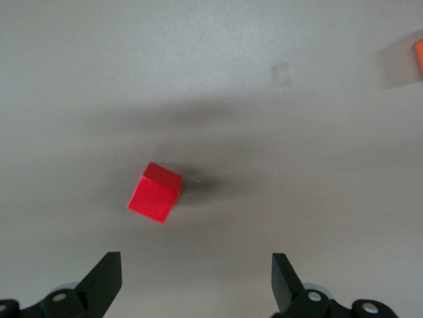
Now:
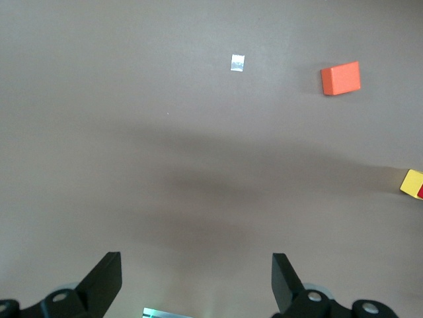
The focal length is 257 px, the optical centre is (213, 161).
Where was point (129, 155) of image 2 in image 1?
[162, 246]
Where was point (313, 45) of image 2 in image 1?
[396, 9]
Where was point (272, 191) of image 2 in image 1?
[370, 231]
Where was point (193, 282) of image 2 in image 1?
out of view
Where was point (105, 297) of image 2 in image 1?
on the gripper
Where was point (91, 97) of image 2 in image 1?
[84, 190]
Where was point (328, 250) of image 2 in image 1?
out of view
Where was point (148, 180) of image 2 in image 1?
[198, 268]
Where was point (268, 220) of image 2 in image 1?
[371, 267]
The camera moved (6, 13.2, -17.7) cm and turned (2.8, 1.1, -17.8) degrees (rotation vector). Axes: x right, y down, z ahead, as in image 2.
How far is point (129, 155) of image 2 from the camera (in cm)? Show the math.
Same point in image 1: (162, 246)
Lens distortion: small
With the camera's turn undone = (162, 246) rotated by (-2.8, -1.1, 17.8) degrees = (130, 239)
Shift in y = 239 - 155 = 84 px
Pixels from centre = 239 - 161 = 78 px
Depth = (focal length · move down - pixels from centre · move ahead) / shift = (257 · 13.2 - 78 · (-17.7)) / 84 = (3392.4 - (-1380.6)) / 84 = 4773 / 84 = 56.8 cm
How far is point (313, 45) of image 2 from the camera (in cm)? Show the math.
Same point in image 1: (396, 9)
Lens distortion: small
With the camera's turn undone = (396, 9) rotated by (-2.8, -1.1, 17.8) degrees = (419, 87)
Shift in x = 419 - 313 = 106 px
Pixels from centre = 419 - 213 = 206 px
Depth = (focal length · move right - pixels from centre · move ahead) / shift = (257 · 6 - 206 · (-17.7)) / 106 = (1542 - (-3646.2)) / 106 = 5188.2 / 106 = 48.9 cm
